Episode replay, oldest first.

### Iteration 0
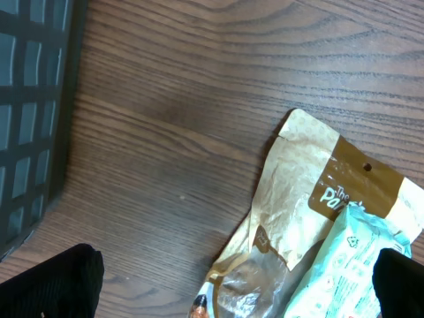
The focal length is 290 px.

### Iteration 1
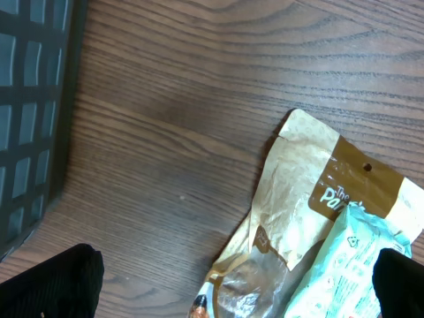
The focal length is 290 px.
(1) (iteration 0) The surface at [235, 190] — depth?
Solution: 255 mm or so.
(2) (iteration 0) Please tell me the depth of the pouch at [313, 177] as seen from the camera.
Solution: Roughly 215 mm.
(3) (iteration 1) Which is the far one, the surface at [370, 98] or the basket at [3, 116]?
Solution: The more distant is the surface at [370, 98].
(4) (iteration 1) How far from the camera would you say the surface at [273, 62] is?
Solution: The depth is 229 mm.
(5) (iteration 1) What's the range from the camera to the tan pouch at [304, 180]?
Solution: 215 mm.
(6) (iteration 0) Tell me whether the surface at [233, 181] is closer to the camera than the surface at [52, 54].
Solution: No.
